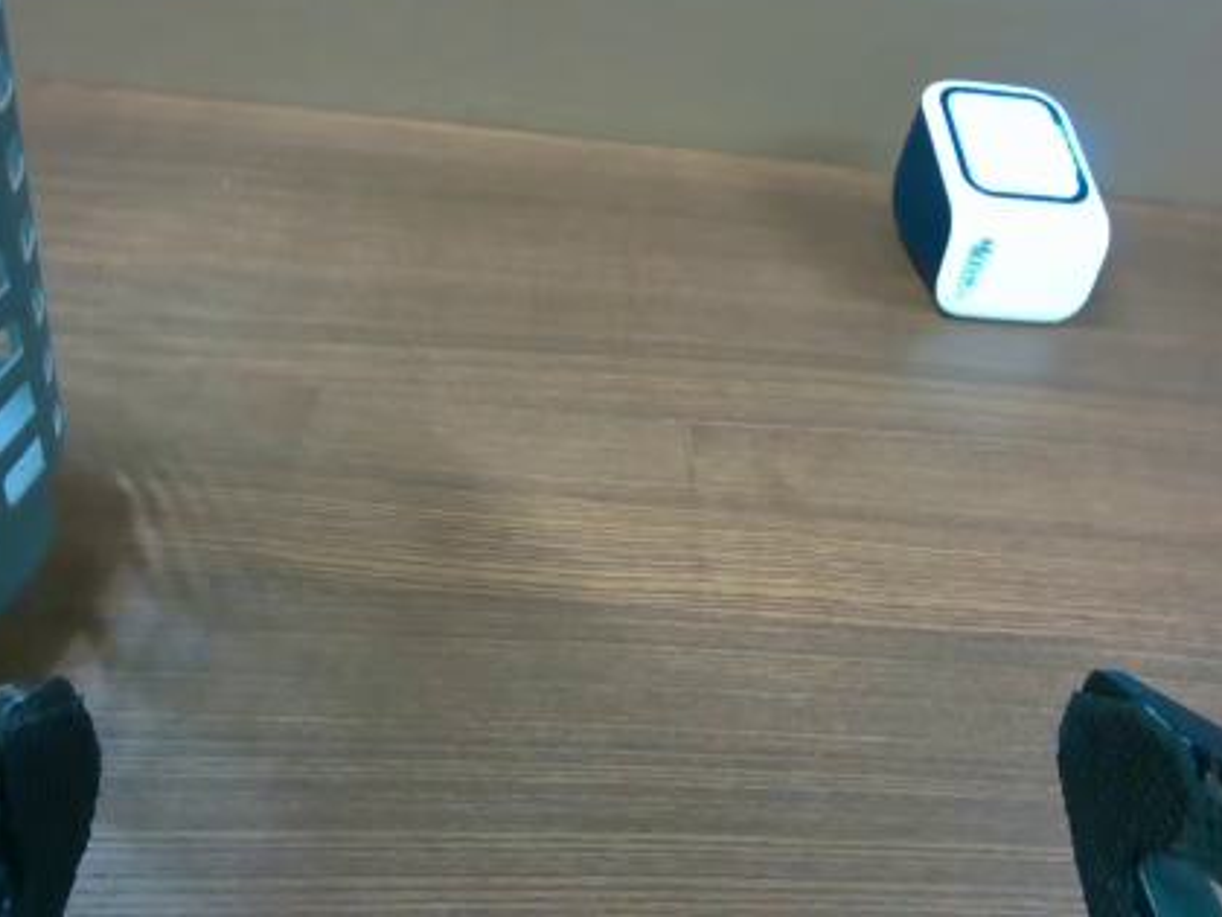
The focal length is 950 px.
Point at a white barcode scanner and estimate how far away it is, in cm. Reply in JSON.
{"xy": [999, 213], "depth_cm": 48.0}
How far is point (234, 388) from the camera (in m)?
0.401
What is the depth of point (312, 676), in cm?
30.2
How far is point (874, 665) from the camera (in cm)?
33.0
